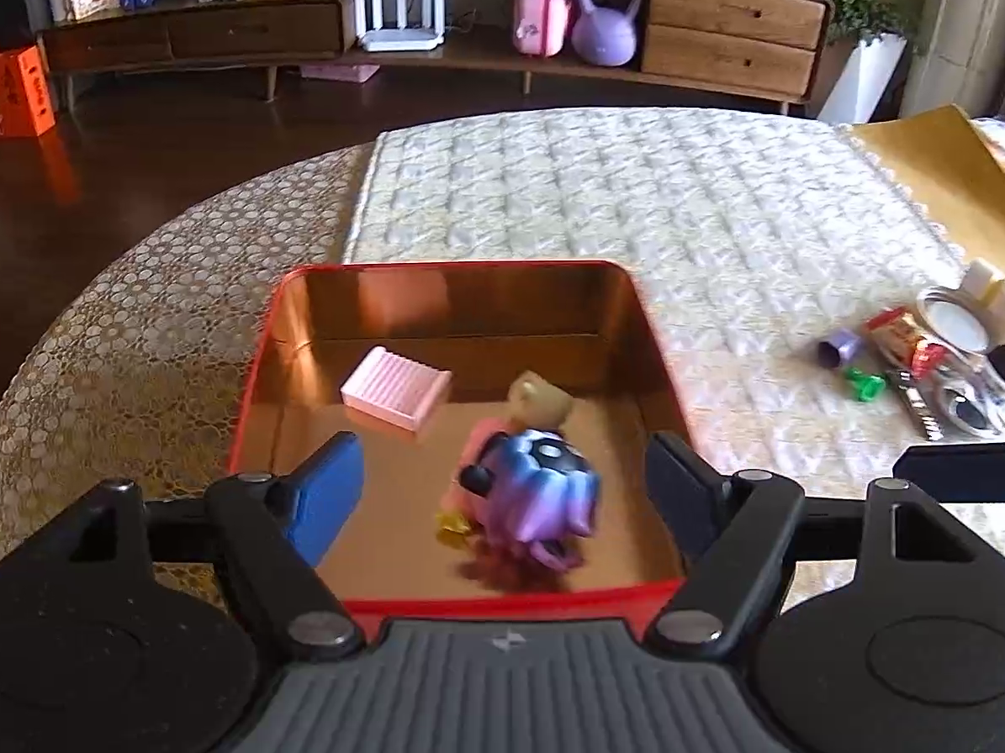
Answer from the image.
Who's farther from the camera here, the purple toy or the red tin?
The red tin
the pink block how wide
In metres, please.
0.048 metres
